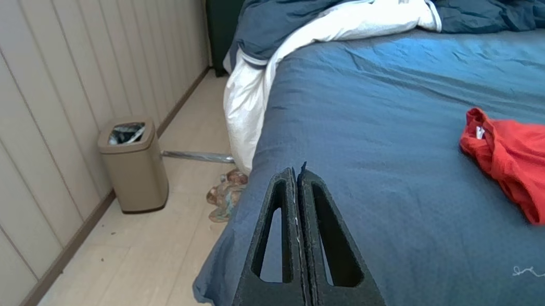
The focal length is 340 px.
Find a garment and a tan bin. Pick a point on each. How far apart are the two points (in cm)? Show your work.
Garment: pixel (537, 157), depth ≈ 40.6 cm
Tan bin: pixel (132, 160), depth ≈ 107.9 cm
Difference in the image plane ≈ 75.8 cm
Depth difference = 107.9 − 40.6 = 67.3 cm
Distance = √(difference in the image plane² + depth difference²) = √(75.8² + 67.3²) = 101.4 cm
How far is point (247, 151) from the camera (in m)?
1.079
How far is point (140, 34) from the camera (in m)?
1.368
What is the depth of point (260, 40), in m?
0.917
